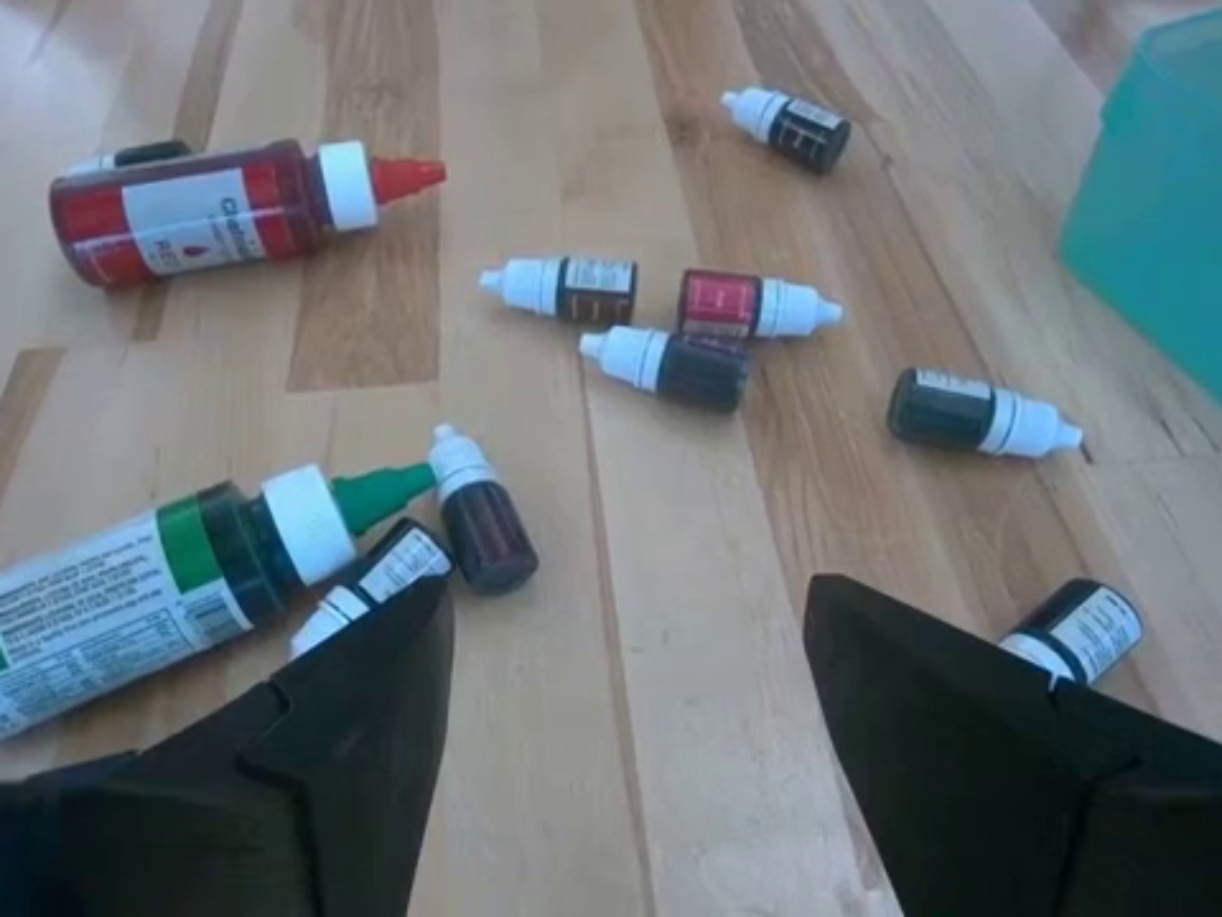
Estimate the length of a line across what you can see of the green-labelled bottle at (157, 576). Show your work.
Physical span ≈ 3.3 cm
Edges: (134, 519), (190, 656)
Span in pixels = √((190 - 134)² + (656 - 519)²) = 148 px
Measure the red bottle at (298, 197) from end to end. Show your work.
Physical span ≈ 12.2 cm
Edges: (57, 236), (444, 174)
Span in pixels = √((444 - 57)² + (236 - 174)²) = 392 px
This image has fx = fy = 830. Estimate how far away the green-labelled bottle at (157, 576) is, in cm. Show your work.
Distance from the camera = focal length × physical span / span in pixels = 830 × 3.3 / 148 = 18.5 cm
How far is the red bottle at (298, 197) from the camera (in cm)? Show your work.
Distance from the camera = focal length × physical span / span in pixels = 830 × 12.2 / 392 = 25.8 cm
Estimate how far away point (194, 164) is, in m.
0.258
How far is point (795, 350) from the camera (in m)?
0.255
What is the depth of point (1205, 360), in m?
0.238
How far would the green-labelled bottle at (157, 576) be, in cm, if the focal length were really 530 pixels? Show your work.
Distance from the camera = focal length × physical span / span in pixels = 530 × 3.3 / 148 = 11.8 cm
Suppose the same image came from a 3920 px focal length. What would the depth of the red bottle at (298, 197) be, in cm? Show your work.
Distance from the camera = focal length × physical span / span in pixels = 3920 × 12.2 / 392 = 122.0 cm
